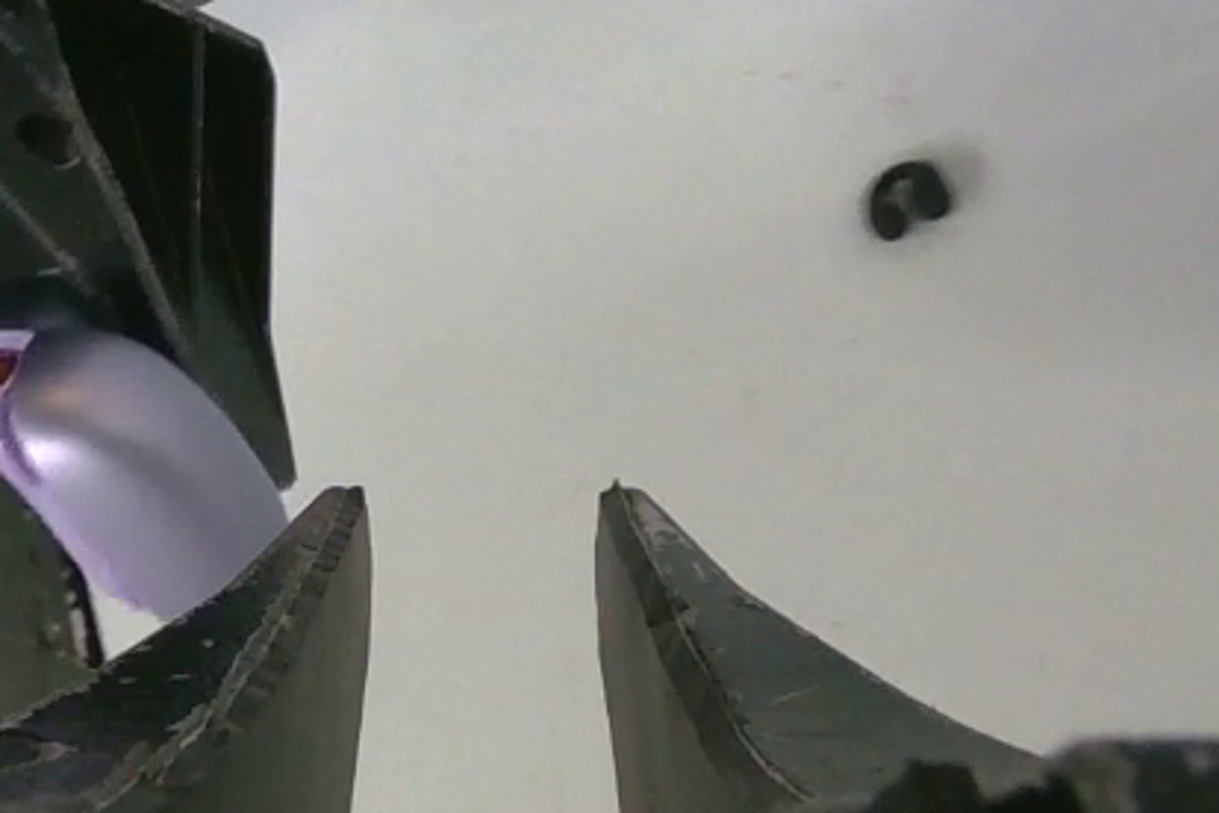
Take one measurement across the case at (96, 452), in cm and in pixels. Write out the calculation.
Physical size ≈ 3.1 cm
Opposite edges: (33, 511), (185, 372)
Size in the image = √((185 - 33)² + (511 - 372)²) = 206 px
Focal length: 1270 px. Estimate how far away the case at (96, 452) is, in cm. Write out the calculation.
Distance = focal length × physical size / size in the image = 1270 × 3.1 / 206 = 19.1 cm
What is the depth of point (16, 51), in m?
0.159
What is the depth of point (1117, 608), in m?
0.364
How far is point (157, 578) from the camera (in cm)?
19.7
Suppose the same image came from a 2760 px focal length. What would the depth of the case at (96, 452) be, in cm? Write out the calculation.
Distance = focal length × physical size / size in the image = 2760 × 3.1 / 206 = 41.5 cm
